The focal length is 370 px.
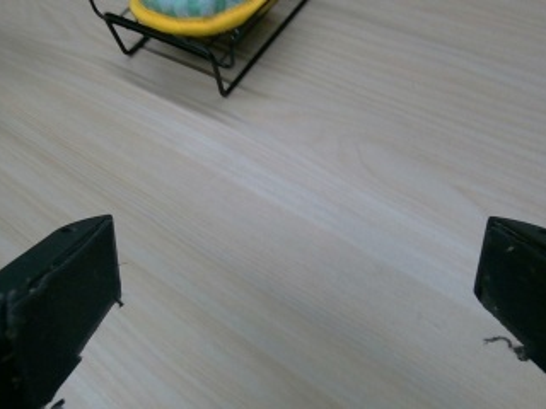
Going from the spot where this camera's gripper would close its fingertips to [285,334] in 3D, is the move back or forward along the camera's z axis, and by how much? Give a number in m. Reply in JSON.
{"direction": "forward", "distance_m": 0.095}

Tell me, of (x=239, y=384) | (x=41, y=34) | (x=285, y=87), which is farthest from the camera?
(x=41, y=34)

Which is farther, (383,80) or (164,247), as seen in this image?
(383,80)

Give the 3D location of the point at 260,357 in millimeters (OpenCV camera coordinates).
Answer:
(-7, 84, 203)

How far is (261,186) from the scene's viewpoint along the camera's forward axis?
9.93 inches

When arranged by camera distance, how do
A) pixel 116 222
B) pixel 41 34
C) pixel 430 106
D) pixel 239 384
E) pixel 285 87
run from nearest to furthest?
pixel 239 384
pixel 116 222
pixel 430 106
pixel 285 87
pixel 41 34

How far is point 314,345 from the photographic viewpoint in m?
0.20

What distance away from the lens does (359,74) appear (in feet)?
0.96

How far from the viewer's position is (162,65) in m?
0.32

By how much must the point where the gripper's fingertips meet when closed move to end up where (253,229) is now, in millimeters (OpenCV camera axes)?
(-19, 9, 126)

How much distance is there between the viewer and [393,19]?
0.32m

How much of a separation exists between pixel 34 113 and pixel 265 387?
0.28 metres

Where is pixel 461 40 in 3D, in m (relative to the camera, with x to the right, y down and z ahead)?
(0.151, -0.132, 0.299)

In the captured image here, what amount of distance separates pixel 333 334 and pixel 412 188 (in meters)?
0.11

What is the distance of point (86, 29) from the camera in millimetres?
347

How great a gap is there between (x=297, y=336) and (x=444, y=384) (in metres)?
0.08

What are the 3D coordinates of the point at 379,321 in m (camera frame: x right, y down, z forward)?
(0.059, 0.065, 0.206)

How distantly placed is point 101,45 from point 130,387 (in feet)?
0.96

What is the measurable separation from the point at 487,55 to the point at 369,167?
0.14 m

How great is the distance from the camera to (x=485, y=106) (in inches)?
10.51

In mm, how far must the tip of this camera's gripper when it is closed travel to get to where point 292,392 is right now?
123

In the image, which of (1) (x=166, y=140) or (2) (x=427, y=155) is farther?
(1) (x=166, y=140)

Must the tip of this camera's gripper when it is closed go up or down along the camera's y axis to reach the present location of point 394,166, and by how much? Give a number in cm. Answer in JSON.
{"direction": "up", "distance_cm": 3.2}

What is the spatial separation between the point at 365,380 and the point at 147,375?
0.388 ft

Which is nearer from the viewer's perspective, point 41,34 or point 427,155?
point 427,155

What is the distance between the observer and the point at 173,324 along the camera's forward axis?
21.5 centimetres

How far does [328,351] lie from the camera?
201 mm
